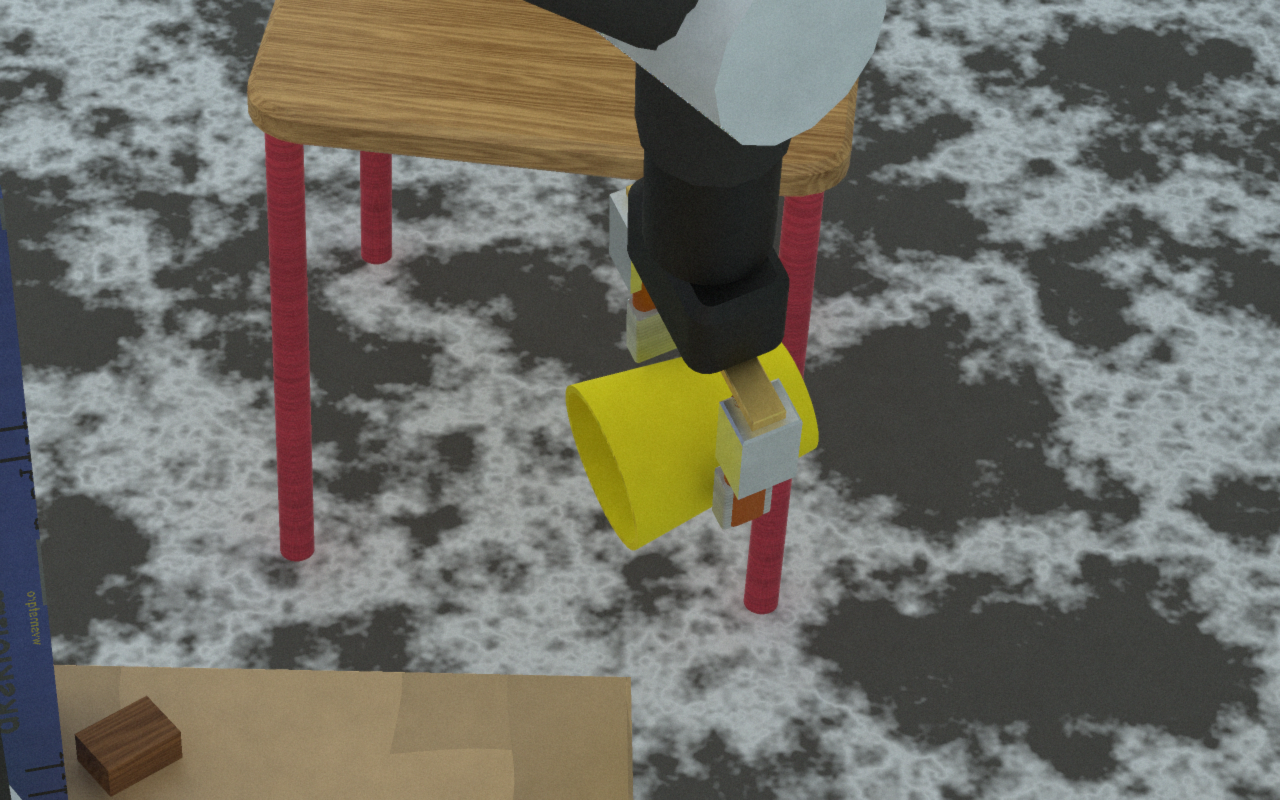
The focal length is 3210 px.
Q1. From this vantage point, how far off is the cup located at column 663, row 440?
A1. 1.16 meters

Q2. From this vantage point, how far off is the block located at column 128, row 746?
A2. 1.20 meters

Q3. From this vantage point, how far off is the spot at column 27, row 343?
A3. 2.78 meters

Q4. From this vantage point, how far off is the spot at column 811, row 256?
A4. 2.34 meters

Q5. From this vantage point, how far off is the spot at column 685, row 375?
A5. 1.18 meters

Q6. From this vantage point, how far off is the spot at column 1035, row 362?
A6. 2.83 meters

